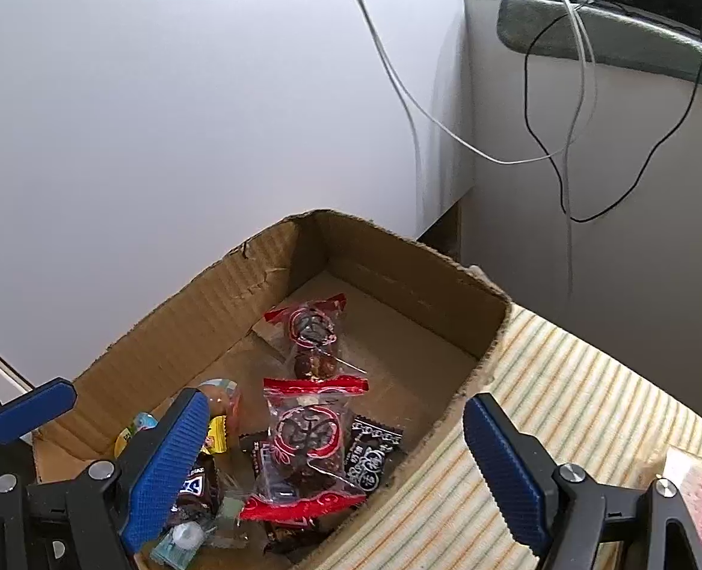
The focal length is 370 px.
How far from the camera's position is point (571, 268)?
52.1 centimetres

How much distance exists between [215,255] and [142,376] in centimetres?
11.5

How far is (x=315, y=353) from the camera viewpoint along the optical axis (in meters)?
0.208

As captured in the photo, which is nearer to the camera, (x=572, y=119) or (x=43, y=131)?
(x=43, y=131)

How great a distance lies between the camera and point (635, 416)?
17.0 cm

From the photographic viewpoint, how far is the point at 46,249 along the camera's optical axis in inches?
6.92

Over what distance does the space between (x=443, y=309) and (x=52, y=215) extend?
0.254 m

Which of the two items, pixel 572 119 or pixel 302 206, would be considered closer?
pixel 302 206

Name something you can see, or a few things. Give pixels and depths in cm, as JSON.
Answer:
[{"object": "striped cloth", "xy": [452, 530], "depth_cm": 15.5}]

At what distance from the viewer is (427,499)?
0.170 m

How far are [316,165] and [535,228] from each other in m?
0.386

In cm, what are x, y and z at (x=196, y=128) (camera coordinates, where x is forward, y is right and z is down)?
(22.7, -10.7, -11.1)

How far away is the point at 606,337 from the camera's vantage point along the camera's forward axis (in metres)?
0.526

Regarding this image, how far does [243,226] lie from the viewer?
0.969 ft

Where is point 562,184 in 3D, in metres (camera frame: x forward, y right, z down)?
(0.452, 0.300, -0.143)

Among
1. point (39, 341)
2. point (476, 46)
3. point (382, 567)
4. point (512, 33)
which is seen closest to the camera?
point (382, 567)

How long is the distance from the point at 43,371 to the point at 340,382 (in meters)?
0.218

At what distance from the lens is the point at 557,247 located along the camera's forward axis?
0.520 m
